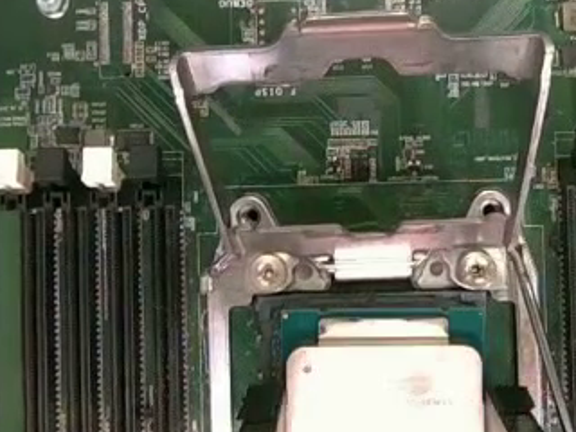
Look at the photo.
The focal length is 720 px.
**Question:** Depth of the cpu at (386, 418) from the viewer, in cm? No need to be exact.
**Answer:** around 15 centimetres

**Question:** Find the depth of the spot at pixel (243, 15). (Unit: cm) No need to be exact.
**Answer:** around 17 centimetres

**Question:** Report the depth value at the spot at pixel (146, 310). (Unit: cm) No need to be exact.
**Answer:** around 17 centimetres

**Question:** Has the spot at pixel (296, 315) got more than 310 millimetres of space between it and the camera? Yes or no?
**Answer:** no

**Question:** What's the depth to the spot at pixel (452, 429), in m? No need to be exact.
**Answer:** around 0.15 metres

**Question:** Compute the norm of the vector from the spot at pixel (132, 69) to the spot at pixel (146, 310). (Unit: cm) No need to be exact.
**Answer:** around 6 centimetres

